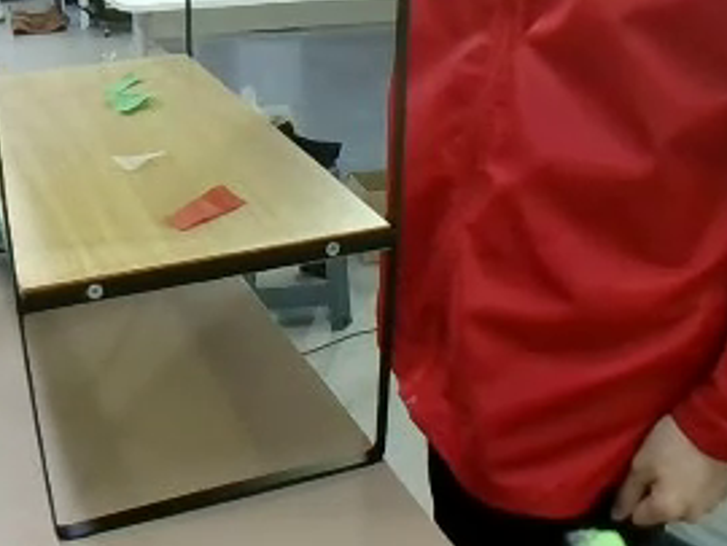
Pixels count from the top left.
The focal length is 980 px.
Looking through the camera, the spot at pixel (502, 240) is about 60.1 centimetres away.
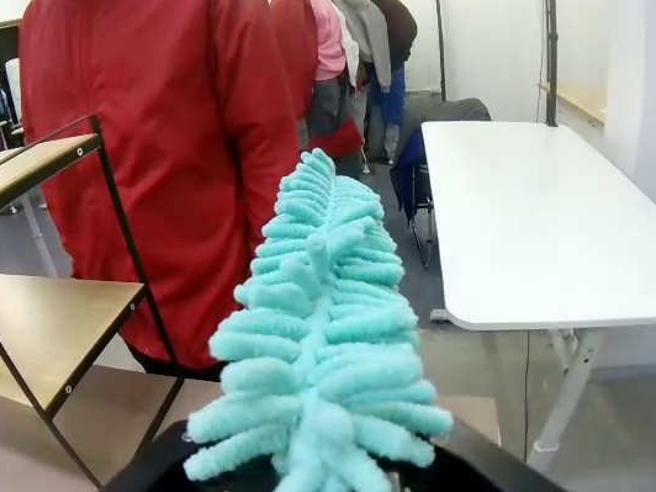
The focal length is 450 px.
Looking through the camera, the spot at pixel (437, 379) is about 146.9 centimetres away.
